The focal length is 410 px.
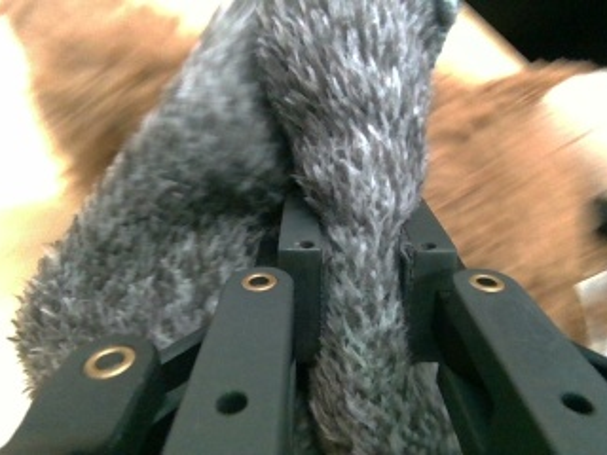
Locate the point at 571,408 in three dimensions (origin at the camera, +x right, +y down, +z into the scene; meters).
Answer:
(0.035, 0.023, 0.051)

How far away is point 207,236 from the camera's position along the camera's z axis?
0.104 meters

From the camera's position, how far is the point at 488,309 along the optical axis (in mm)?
67

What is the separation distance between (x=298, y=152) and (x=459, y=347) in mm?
52

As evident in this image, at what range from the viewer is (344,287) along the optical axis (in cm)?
8.3

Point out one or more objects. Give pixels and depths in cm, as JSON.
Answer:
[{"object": "grey fuzzy cloth", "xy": [348, 190], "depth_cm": 8.5}]

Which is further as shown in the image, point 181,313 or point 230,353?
point 181,313

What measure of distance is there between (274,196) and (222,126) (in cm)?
2.1

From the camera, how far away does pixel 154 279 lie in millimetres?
101

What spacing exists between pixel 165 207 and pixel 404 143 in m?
0.057

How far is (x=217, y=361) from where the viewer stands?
58 mm

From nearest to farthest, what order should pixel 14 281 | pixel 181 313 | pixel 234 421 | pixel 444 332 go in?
pixel 234 421, pixel 444 332, pixel 181 313, pixel 14 281

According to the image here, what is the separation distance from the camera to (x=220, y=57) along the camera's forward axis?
0.310ft

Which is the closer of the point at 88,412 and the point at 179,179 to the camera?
the point at 88,412

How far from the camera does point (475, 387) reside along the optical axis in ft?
0.228

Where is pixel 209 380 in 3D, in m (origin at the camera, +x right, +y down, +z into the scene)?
(-0.012, 0.020, 0.055)

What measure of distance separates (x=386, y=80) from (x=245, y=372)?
0.209 feet

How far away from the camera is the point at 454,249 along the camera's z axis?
0.266ft
